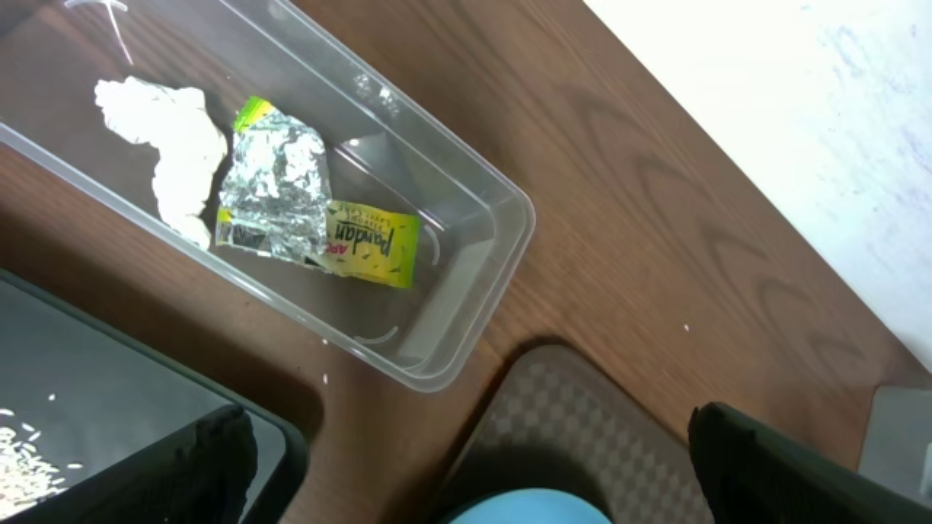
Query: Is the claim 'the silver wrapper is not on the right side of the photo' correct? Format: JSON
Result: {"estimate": "yes"}
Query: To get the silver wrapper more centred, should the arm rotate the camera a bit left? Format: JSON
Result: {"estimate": "yes"}
